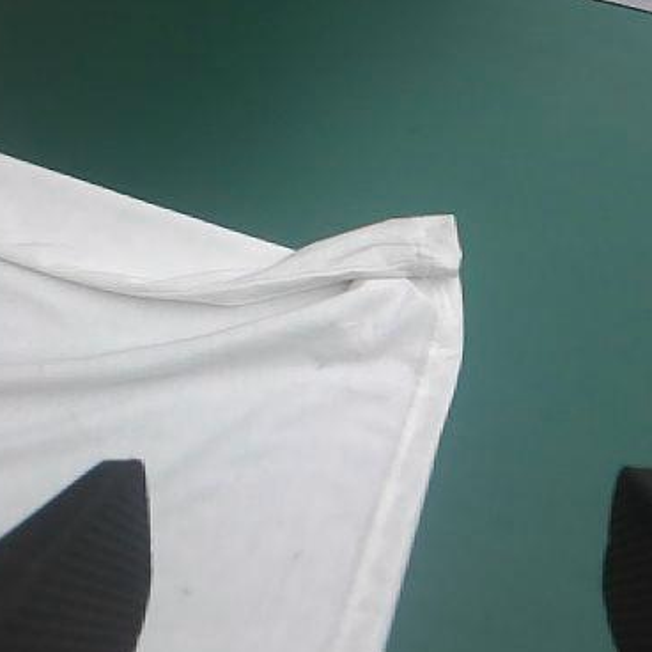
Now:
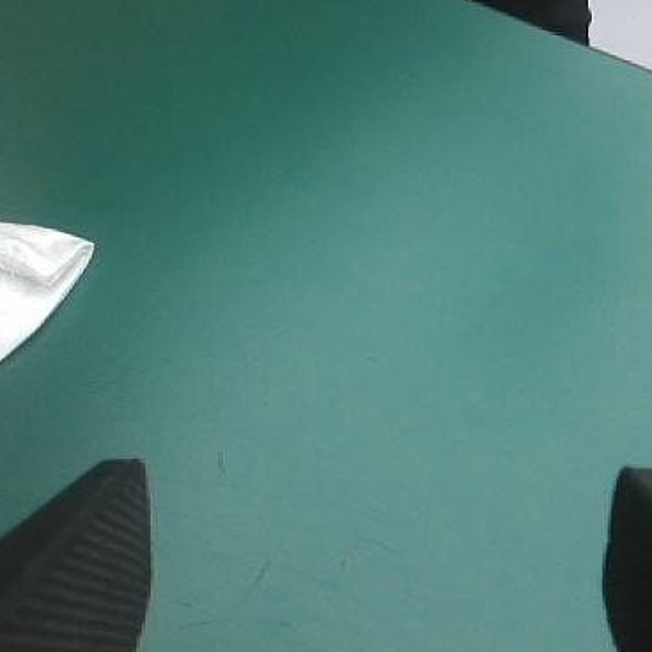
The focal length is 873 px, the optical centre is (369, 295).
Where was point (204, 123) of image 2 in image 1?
[75, 111]
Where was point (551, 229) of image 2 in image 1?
[452, 170]
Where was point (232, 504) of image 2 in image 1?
hidden
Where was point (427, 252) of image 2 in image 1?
[324, 213]
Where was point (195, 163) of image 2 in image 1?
[69, 155]
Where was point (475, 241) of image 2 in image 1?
[373, 195]
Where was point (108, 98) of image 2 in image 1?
out of view
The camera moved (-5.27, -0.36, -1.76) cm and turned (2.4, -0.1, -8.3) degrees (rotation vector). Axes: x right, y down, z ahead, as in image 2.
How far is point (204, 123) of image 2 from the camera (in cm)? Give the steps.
Same point in image 1: (75, 111)
Lens distortion: small
Corrected for the turn = (75, 111) rotated by (-2.4, 0.1, 8.3) degrees = (106, 109)
Shift in x = 106 - 204 = -98 px
Pixels from centre = 106 - 369 = -263 px
Depth = (focal length × move right - pixels from centre × move ahead) / shift = (873 × (-5.27) - (-263) × (-1.76)) / (-98) = (-4600.71 - 462.88) / (-98) = -5063.59 / (-98) = 51.7 cm
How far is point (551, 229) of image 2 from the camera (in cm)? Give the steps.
Same point in image 1: (452, 170)
Lens distortion: small
Corrected for the turn = (452, 170) rotated by (-2.4, 0.1, 8.3) degrees = (468, 220)
Shift in x = 468 - 551 = -83 px
Pixels from centre = 468 - 369 = 99 px
Depth = (focal length × move right - pixels from centre × move ahead) / shift = (873 × (-5.27) - 99 × (-1.76)) / (-83) = (-4600.71 - (-174.24)) / (-83) = -4426.47 / (-83) = 53.3 cm
